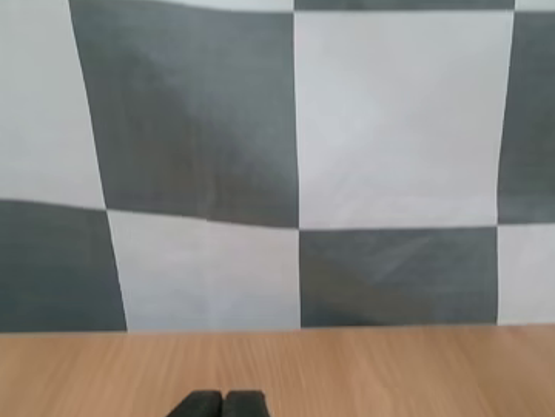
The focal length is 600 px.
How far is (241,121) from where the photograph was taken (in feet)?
1.464

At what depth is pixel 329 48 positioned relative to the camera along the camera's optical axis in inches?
17.40

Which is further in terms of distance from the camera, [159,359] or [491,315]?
[491,315]

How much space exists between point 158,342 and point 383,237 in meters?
0.188

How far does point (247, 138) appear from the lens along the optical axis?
447mm

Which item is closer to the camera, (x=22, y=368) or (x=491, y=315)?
(x=22, y=368)

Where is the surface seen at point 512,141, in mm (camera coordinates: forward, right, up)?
(454, 177, 50)

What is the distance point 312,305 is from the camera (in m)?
0.470

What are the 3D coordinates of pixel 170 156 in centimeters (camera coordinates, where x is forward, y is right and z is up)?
(44.9, -7.9, 3.7)

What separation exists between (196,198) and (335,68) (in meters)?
0.140

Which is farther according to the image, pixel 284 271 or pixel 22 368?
pixel 284 271

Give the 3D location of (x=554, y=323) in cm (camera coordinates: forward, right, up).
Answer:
(46.3, 21.9, -9.1)

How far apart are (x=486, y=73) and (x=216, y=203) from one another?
0.723 feet

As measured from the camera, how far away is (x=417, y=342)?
1.448 feet

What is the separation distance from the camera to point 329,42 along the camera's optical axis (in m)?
0.441

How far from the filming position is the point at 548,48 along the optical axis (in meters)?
0.440

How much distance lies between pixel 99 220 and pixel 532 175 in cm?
33.9

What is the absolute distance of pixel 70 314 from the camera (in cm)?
52.0

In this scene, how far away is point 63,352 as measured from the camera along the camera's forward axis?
0.435m

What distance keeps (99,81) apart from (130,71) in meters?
0.023

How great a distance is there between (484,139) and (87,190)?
30.7cm
